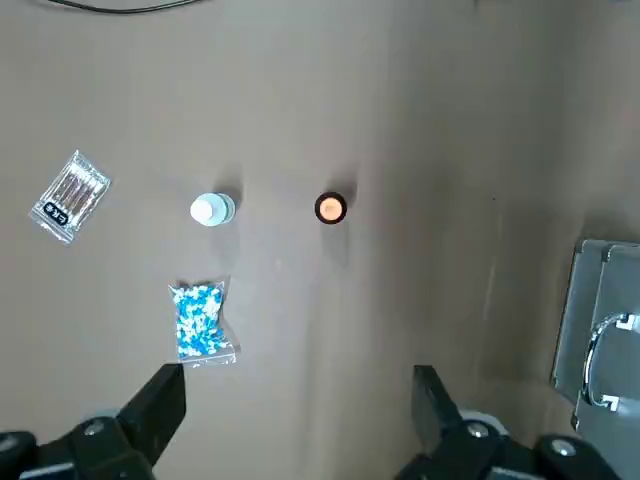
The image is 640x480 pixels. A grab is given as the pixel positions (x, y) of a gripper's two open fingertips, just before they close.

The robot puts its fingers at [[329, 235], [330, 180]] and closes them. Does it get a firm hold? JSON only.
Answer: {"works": true}

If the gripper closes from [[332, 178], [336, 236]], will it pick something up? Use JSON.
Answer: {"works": true}

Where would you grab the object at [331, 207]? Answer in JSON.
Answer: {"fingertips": [[309, 219], [351, 197]]}

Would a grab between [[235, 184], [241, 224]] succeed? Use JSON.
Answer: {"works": false, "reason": "misses"}

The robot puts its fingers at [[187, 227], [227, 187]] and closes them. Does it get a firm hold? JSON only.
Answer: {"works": true}

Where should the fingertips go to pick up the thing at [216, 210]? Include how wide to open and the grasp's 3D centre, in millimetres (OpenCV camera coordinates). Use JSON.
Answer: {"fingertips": [[204, 189], [213, 229]], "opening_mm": 55, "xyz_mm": [-154, -49, 532]}

